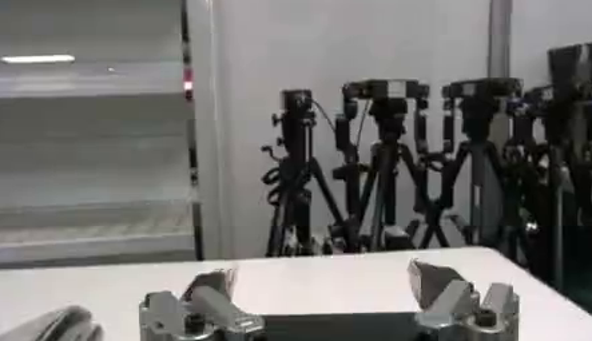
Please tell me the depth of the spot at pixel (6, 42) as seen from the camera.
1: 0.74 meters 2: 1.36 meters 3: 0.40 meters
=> 2
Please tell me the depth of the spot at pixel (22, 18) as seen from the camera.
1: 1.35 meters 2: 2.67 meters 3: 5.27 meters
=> 1
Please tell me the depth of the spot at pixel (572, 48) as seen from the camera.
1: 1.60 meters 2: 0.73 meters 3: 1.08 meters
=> 1
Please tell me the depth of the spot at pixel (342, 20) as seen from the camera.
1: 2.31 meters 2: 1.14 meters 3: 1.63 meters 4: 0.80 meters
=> 3
